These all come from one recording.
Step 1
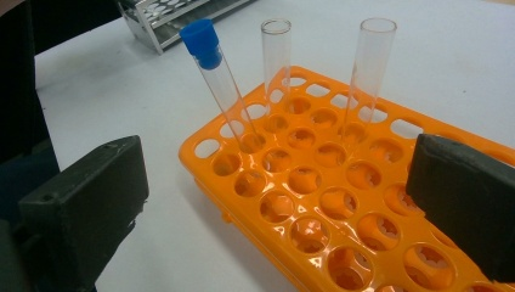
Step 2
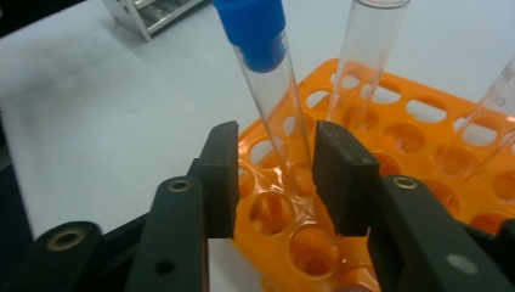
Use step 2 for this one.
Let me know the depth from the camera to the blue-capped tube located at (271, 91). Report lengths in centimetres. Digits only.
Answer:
7.8
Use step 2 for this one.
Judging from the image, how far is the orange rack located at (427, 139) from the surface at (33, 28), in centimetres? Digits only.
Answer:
53.5
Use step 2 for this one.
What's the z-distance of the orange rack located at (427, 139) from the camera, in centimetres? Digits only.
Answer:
11.8
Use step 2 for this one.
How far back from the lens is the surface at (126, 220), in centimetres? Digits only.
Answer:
17.5
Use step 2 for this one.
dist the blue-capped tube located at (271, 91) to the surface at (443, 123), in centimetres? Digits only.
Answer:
9.4
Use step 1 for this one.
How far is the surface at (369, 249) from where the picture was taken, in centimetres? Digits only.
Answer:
11.7
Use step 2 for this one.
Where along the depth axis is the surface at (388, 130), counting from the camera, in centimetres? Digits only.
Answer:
12.6
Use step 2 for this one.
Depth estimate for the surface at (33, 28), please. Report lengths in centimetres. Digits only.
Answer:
40.1
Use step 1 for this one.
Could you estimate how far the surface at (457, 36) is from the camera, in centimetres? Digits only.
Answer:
28.5
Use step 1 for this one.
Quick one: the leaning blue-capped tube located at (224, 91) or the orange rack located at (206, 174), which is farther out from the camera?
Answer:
orange rack
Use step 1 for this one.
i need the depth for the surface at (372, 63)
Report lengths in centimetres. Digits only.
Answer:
12.3
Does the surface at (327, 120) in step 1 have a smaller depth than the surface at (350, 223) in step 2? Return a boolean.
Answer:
false
